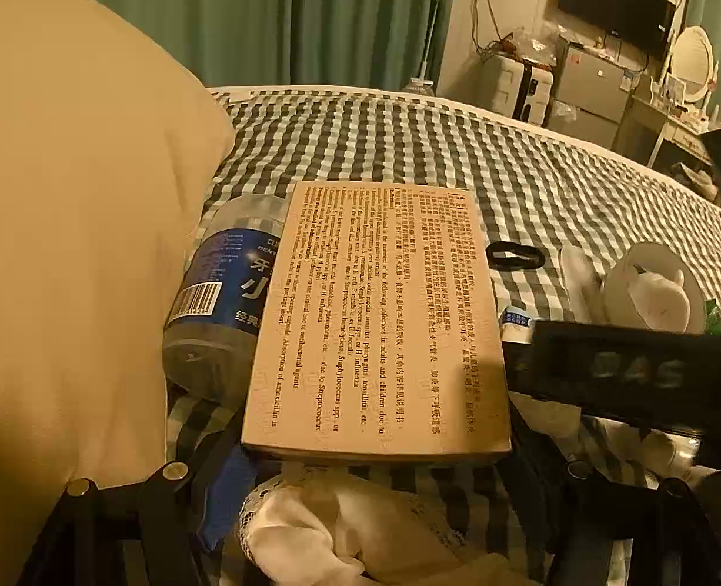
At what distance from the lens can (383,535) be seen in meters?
0.098

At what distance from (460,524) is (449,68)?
2081 millimetres

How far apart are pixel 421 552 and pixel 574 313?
0.176 m

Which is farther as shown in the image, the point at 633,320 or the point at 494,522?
the point at 633,320

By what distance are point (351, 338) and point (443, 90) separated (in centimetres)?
205.3

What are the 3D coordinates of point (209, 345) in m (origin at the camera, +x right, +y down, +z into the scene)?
(-0.056, 0.019, 0.126)

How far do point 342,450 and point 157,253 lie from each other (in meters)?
0.125

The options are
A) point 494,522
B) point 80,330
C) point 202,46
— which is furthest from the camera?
point 202,46

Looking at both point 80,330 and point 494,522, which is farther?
point 494,522

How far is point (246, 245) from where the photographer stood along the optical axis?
0.152m

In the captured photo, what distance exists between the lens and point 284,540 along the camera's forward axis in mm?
89

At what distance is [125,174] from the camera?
0.132 m

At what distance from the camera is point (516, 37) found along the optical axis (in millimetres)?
1294

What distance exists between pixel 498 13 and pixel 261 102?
179.1 centimetres

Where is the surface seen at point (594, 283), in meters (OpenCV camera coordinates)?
(0.171, -0.008, 0.225)

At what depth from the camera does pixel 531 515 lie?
0.229 feet

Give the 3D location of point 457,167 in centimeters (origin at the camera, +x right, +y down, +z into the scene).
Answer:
(9.1, -12.0, 31.9)

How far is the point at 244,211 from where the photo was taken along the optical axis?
0.169 meters

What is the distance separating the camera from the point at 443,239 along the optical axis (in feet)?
0.417

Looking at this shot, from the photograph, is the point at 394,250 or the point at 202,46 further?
the point at 202,46

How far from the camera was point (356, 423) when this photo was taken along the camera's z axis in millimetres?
91

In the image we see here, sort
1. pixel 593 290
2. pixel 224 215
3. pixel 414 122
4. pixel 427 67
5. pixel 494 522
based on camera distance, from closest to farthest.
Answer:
pixel 494 522 < pixel 224 215 < pixel 593 290 < pixel 414 122 < pixel 427 67

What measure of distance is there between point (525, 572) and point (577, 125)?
1857 millimetres
